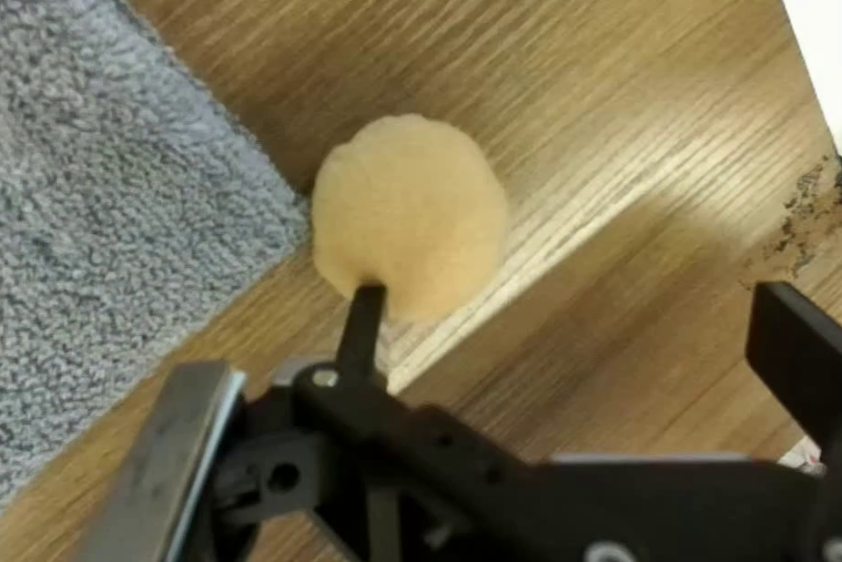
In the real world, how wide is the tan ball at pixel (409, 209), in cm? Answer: 4.9
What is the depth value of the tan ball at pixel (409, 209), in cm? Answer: 15.9
